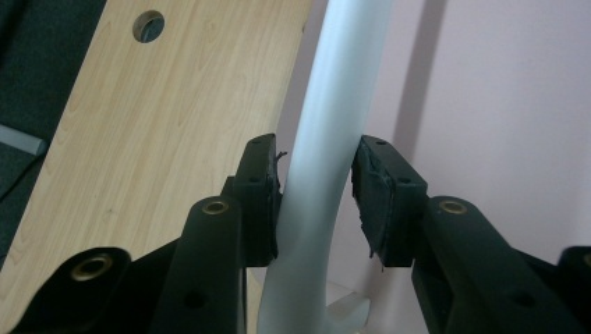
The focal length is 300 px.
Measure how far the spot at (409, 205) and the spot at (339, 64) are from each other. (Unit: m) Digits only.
0.05
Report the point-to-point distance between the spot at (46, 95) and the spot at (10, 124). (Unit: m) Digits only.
0.20
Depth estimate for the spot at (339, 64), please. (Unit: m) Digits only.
0.09
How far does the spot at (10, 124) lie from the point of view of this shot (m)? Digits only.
1.27
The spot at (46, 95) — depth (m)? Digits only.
1.27
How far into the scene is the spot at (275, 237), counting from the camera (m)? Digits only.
0.09
